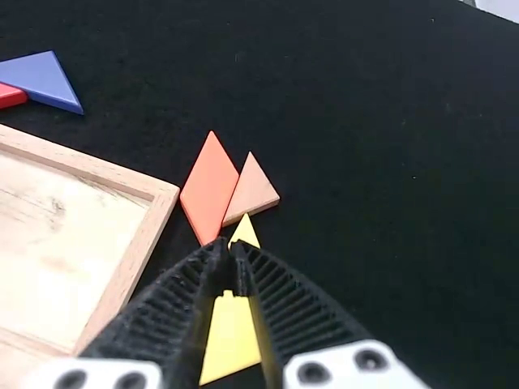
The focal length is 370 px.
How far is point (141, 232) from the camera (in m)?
0.171
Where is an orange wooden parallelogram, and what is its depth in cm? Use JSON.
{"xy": [208, 188], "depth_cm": 18.9}
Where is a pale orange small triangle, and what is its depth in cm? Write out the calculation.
Position in the image: (250, 193)
Edges: (235, 188), (276, 204)
Apparent size = √((276 - 235)² + (204 - 188)²) = 44 px
Actual size ≈ 2.3 cm
Depth = focal length · actual size / apparent size = 370 · 2.3 / 44 = 19.3 cm
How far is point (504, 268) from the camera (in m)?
0.206
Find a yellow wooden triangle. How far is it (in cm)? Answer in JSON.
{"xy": [229, 340], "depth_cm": 15.8}
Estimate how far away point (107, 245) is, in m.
0.169
